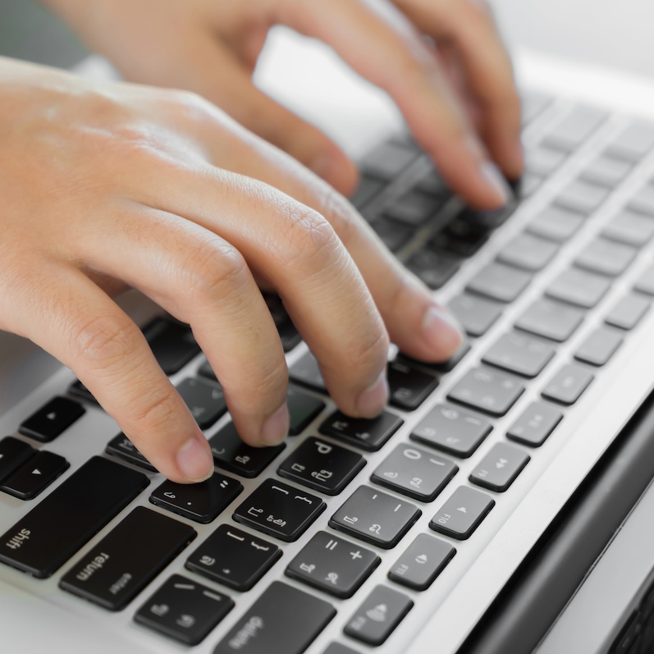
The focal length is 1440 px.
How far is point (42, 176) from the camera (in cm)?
33.4
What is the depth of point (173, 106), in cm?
35.5
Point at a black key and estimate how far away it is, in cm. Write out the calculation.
Location: (69, 517)
Edge pixels: (4, 563), (132, 470)
Size in the image = sqrt((132 - 4)^2 + (563 - 470)^2) = 158 px
True size ≈ 3.3 cm
Depth = focal length * true size / size in the image = 1440 * 3.3 / 158 = 30.1 cm
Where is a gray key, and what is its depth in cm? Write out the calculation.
Location: (414, 473)
Edge pixels: (375, 470), (453, 475)
Size in the image = sqrt((453 - 375)^2 + (475 - 470)^2) = 78 px
True size ≈ 1.7 cm
Depth = focal length * true size / size in the image = 1440 * 1.7 / 78 = 31.4 cm
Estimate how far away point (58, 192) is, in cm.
33.1
